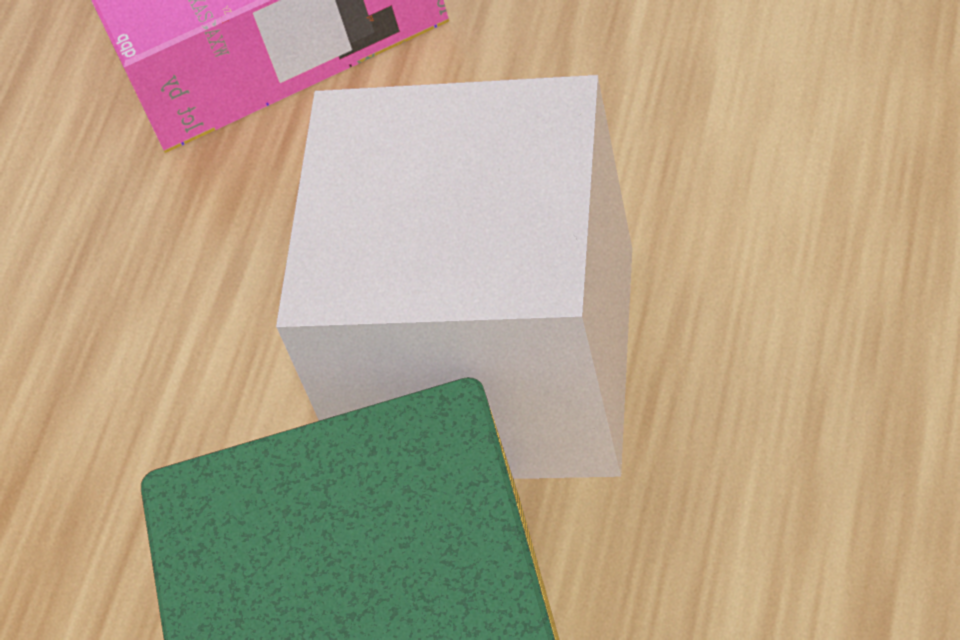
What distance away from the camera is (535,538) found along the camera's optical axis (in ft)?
1.259

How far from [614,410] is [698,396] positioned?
0.070 feet

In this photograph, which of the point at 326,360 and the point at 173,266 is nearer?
the point at 326,360

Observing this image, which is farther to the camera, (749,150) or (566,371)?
(749,150)

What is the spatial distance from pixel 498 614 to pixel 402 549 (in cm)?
2.1

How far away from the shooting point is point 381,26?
453 millimetres

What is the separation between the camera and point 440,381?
36.6 cm

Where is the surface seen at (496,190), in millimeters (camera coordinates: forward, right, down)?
(364, 3, -23)

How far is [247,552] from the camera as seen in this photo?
0.347 m

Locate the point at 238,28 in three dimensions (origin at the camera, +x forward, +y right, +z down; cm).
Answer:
(43.6, -5.0, -6.1)

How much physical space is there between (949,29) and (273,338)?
0.504 feet

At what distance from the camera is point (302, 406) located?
41.0 centimetres

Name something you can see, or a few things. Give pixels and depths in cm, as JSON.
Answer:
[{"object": "cube", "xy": [467, 261], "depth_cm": 35.6}]

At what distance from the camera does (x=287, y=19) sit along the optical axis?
44.0 cm

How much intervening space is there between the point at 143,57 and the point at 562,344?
0.128 m

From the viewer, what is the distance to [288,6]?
0.437m

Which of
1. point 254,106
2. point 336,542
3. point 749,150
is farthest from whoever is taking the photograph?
point 254,106

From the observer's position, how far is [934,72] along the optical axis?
1.408 feet
